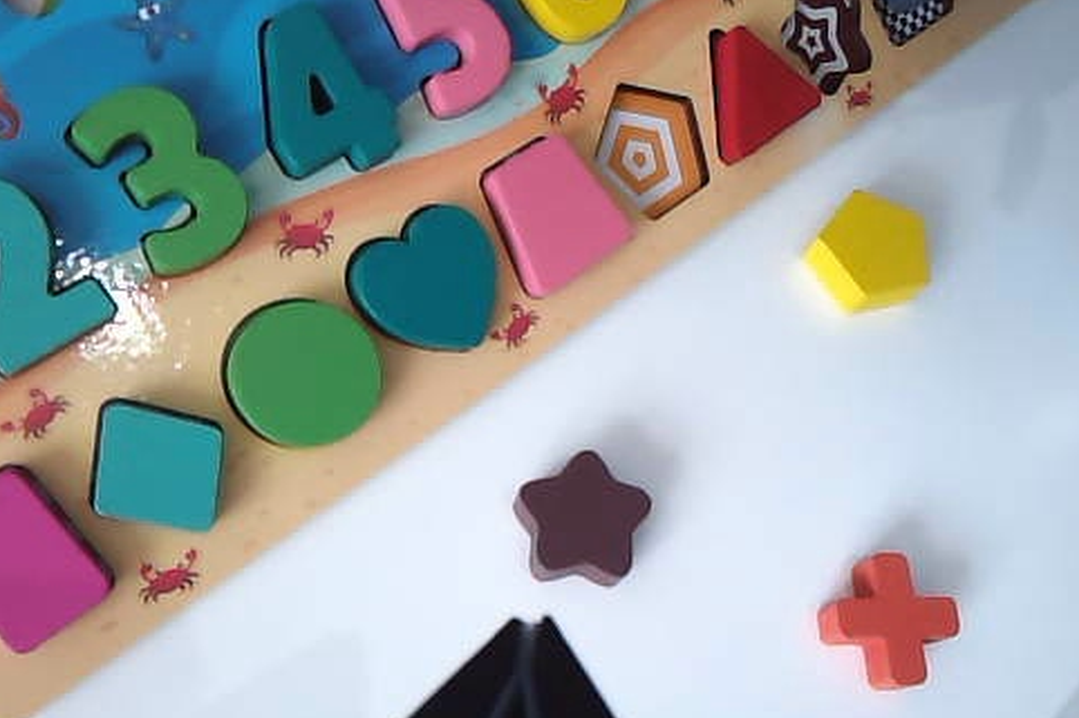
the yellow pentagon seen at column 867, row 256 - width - 3.3 cm
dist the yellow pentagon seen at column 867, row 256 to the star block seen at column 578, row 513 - 11.1 cm
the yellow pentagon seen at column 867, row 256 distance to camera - 28.5 cm
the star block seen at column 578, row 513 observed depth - 25.9 cm
